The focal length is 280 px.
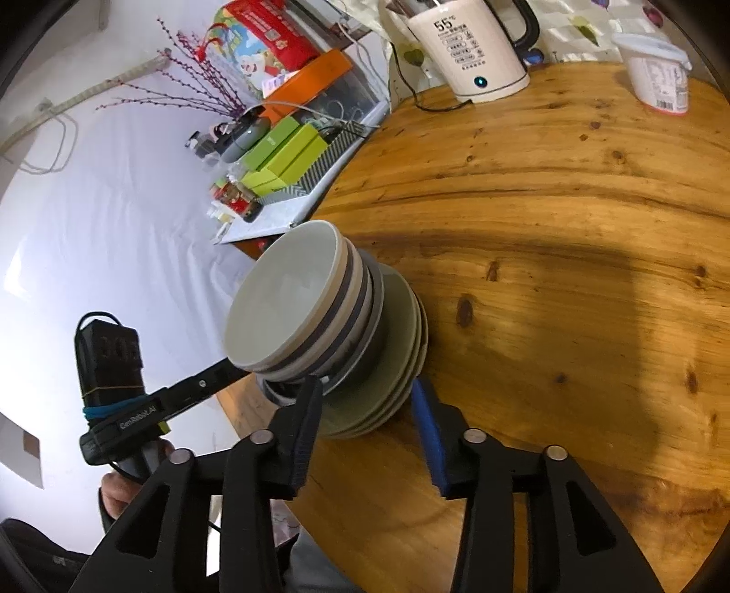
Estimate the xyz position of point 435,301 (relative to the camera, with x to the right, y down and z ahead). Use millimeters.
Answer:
(56, -6, 215)

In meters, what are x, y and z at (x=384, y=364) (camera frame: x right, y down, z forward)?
(0.013, 0.035, 0.177)

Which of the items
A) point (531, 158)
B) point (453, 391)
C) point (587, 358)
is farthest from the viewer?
point (531, 158)

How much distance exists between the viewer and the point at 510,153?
0.778 ft

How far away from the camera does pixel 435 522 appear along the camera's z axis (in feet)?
0.431

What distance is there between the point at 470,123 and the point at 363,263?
1.020 feet

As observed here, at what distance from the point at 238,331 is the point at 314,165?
457 mm

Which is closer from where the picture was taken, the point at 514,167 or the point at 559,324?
the point at 559,324

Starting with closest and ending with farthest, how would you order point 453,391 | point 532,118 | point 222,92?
point 453,391, point 532,118, point 222,92

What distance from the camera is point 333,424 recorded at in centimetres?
17.6

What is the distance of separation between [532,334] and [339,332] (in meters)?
0.120

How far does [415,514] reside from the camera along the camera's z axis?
14.1cm

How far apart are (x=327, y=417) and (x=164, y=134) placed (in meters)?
1.251

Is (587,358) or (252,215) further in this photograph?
(252,215)

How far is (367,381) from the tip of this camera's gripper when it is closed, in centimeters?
4.9

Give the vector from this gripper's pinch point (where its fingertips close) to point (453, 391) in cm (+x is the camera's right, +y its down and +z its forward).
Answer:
(5.7, 1.7, 4.3)

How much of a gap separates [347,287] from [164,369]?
1.230 metres

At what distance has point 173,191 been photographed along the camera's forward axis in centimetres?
86.3

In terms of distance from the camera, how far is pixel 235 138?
0.508 metres

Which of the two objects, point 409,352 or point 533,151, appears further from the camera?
point 533,151

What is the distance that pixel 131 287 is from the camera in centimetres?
83.8

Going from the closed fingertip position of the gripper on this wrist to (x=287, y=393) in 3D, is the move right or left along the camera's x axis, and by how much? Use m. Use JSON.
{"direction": "left", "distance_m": 0.053}

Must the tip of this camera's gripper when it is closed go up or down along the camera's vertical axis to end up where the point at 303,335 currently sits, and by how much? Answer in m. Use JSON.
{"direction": "up", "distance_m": 0.023}

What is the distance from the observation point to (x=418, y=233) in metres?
0.267

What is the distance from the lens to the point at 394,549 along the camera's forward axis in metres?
0.133

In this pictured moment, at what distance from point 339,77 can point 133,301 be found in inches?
42.58

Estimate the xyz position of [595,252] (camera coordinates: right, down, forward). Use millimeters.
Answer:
(161, -39, 143)
